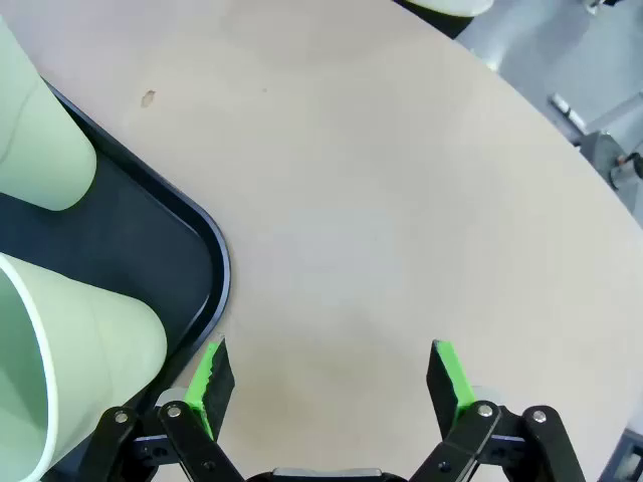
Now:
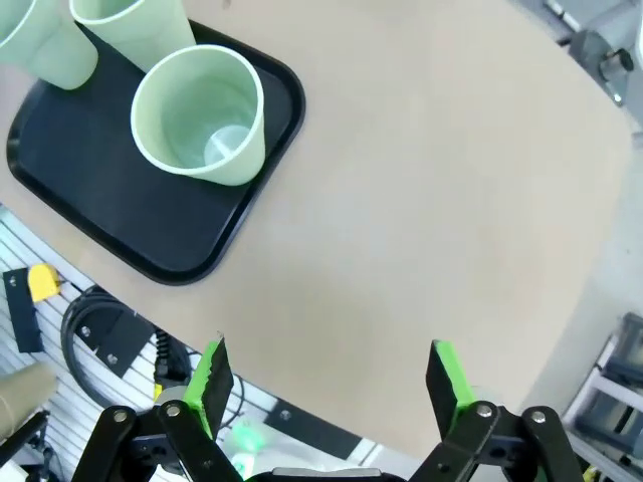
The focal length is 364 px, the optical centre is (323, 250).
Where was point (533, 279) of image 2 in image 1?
out of view
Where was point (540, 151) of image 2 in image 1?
[570, 342]
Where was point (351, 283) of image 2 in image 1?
out of view
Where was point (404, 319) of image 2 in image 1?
out of view
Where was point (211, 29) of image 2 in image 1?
[116, 144]
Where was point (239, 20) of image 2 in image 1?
[160, 131]
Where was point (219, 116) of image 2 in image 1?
hidden
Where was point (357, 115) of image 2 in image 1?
[313, 308]
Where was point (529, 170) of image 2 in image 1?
[554, 371]
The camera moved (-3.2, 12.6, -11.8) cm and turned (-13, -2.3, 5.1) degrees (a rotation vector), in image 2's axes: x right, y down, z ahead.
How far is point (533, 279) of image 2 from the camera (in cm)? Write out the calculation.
Same point in image 1: out of view, so can't triangulate
Depth ≈ 39.9 cm
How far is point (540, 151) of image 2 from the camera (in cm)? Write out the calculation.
Same point in image 1: (570, 342)
Lens distortion: too large to triangulate
Depth ≈ 39.0 cm
